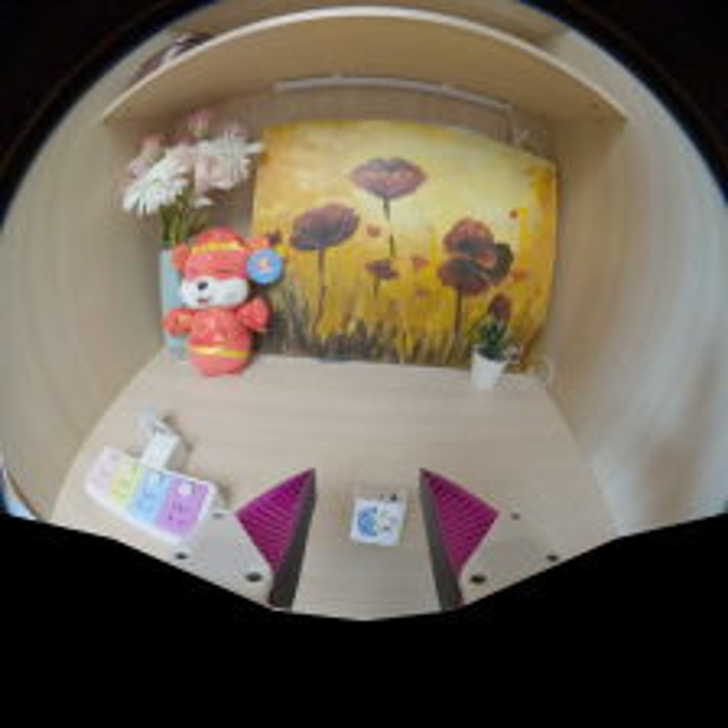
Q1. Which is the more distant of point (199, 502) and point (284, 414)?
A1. point (284, 414)

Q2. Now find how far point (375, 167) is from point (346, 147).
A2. 5.7 centimetres

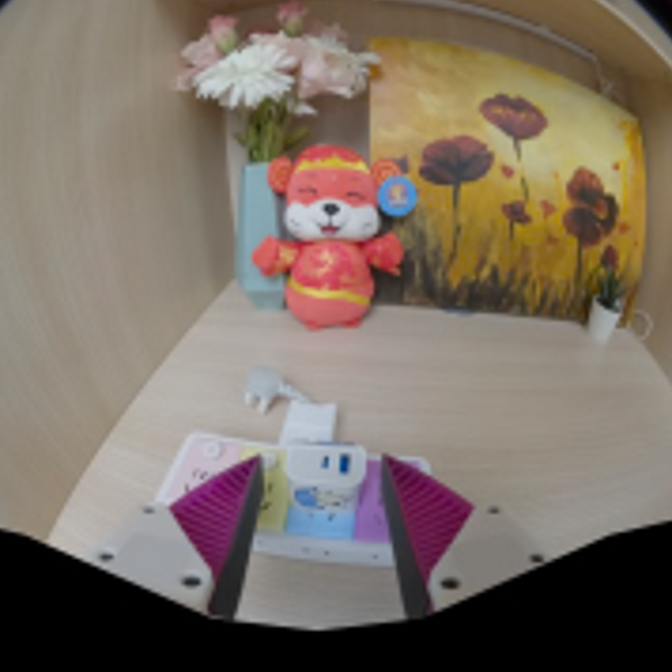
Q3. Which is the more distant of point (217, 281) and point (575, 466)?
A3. point (217, 281)

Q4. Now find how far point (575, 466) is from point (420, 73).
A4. 49.7 centimetres

